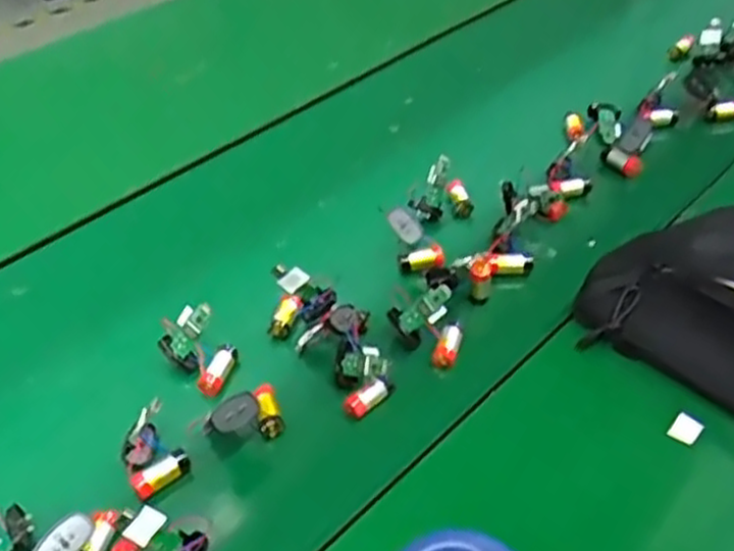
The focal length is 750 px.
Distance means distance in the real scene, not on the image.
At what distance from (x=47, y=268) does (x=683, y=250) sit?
51.7 centimetres

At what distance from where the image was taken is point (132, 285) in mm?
644

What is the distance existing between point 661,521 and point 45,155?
0.65 m

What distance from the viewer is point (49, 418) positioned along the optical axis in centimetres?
55.3

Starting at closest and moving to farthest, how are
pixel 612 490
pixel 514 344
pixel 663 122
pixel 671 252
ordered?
pixel 612 490 → pixel 671 252 → pixel 514 344 → pixel 663 122

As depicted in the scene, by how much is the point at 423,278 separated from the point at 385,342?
81mm

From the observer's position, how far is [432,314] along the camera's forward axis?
54.3 centimetres

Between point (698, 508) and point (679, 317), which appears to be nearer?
point (698, 508)

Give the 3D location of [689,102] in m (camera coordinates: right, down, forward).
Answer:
(0.334, -0.179, 0.780)

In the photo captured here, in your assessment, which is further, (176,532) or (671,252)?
(671,252)

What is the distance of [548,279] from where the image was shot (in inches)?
26.46

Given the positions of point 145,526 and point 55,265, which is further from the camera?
point 55,265

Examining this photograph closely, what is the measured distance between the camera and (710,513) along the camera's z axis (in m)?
0.45

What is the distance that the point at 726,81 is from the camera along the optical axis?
83.3cm

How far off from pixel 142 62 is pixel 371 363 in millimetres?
516

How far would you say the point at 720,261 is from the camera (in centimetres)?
51.2

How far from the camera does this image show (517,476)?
0.49 m

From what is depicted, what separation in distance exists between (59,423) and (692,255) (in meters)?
0.47

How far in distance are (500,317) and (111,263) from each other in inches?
13.57

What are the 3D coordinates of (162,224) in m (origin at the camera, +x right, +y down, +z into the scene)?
(-0.196, -0.049, 0.725)

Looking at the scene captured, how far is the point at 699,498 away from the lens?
17.96 inches

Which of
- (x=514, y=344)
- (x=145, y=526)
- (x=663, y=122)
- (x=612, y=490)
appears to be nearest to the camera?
(x=145, y=526)

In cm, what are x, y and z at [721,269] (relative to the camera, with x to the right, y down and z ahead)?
(24.0, -0.4, 51.1)
